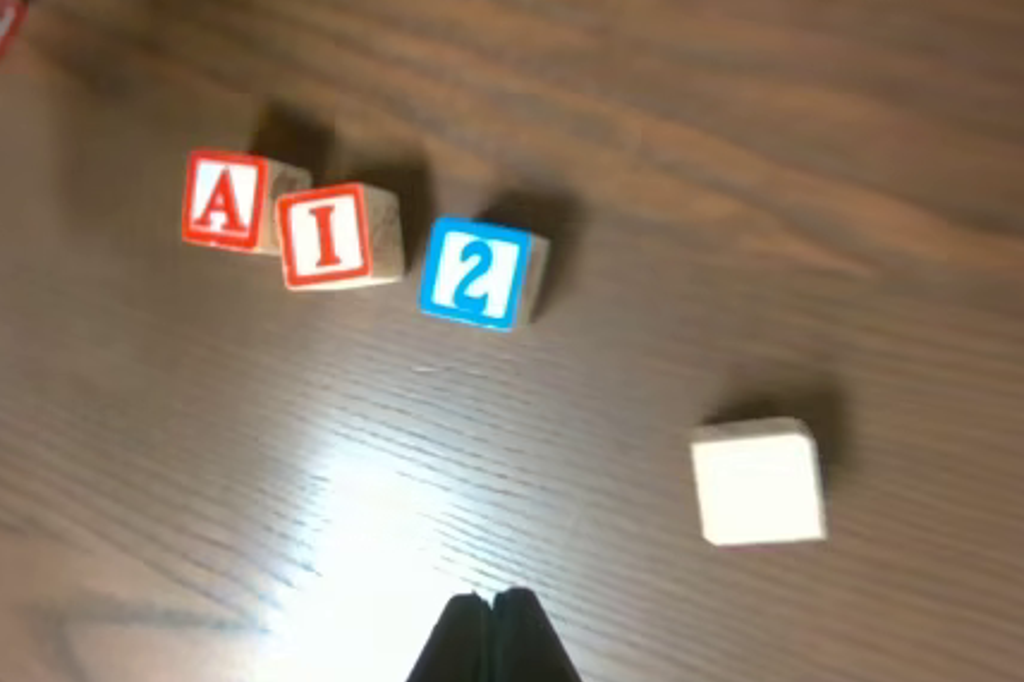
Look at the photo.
Which way, leftward or rightward in the camera's view, must the cube at (340, 223) be slid to knock into the block at (752, 455)?
rightward

If the block at (752, 455) shifted slightly left in the frame, would the horizontal distance between the block at (752, 455) and the cube at (340, 223) shrink?
yes

